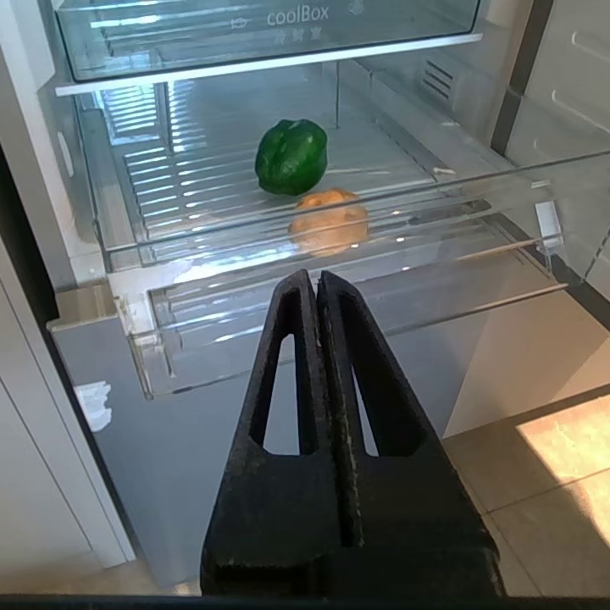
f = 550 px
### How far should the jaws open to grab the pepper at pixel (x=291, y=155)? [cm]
8.0

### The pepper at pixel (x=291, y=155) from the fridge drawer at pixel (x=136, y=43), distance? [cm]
19.2

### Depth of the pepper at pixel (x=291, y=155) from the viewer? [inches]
23.9

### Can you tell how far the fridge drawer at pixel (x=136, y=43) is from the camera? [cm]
51.7

